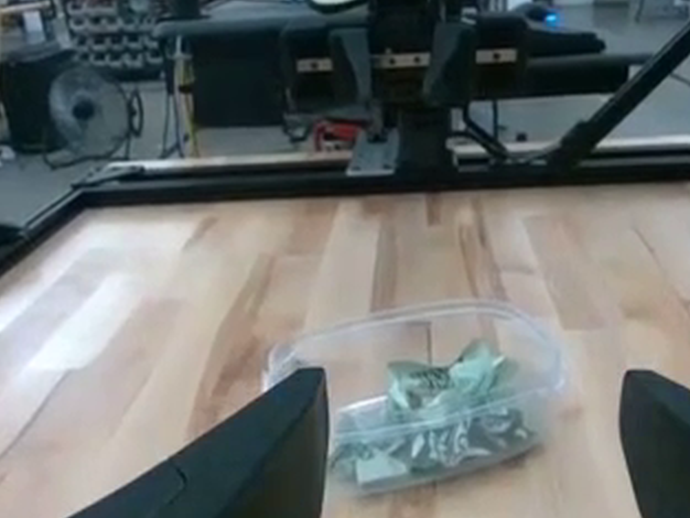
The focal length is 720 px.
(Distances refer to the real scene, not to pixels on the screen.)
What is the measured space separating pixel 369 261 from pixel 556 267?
14.7cm

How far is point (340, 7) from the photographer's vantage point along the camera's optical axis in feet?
1.849

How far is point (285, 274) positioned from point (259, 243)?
0.068 m

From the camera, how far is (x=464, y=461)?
0.351 meters

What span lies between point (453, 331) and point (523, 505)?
15.5cm

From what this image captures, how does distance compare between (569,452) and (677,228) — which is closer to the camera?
(569,452)

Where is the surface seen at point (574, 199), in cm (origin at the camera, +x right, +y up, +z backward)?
(21.7, 5.6, -65.9)

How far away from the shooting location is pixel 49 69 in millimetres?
3458

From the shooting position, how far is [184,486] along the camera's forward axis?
0.070 meters

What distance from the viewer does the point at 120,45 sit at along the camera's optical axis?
3547 mm

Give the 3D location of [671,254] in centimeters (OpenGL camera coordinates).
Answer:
(25.7, 0.4, -54.0)

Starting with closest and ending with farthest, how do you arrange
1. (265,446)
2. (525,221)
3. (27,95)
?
(265,446) → (525,221) → (27,95)

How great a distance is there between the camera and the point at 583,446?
0.354 metres

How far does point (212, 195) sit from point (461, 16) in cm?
31.8

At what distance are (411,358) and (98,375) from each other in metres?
0.193

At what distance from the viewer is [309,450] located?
0.092m

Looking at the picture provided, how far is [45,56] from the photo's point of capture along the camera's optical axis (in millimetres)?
3447

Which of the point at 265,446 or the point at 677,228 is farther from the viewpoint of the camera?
the point at 677,228

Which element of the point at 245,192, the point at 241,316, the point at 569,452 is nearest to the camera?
the point at 569,452

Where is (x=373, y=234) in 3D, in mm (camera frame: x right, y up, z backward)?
(26, 21, -620)

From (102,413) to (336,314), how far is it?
0.531 ft

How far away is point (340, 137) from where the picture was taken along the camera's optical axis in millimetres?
780
